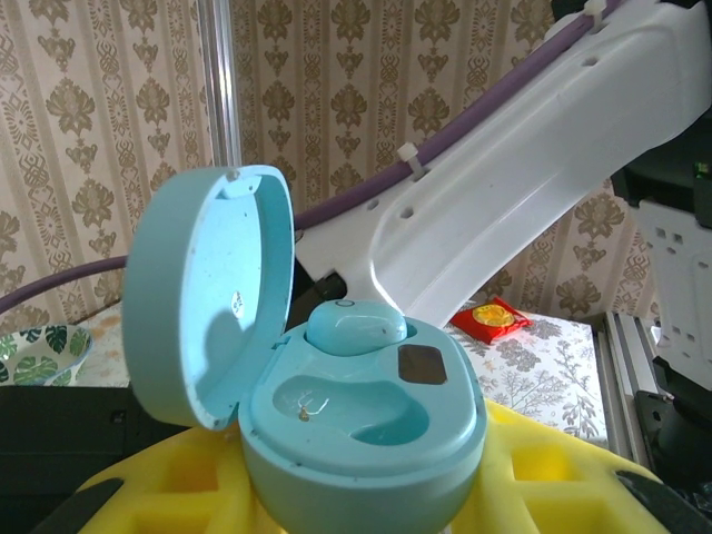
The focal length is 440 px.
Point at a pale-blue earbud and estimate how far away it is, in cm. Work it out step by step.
Pixel: (342, 327)
Edge pixels: (307, 328), (406, 328)
Span in pixels = 406 − 307 = 99 px
Real span ≈ 2.0 cm
Distance = focal length × real span / span in pixels = 440 × 2.0 / 99 = 8.9 cm
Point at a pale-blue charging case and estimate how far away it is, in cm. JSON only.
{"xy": [220, 258], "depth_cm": 8.2}
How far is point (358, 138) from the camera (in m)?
0.762
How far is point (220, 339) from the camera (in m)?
0.081
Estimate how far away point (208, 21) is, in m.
0.752
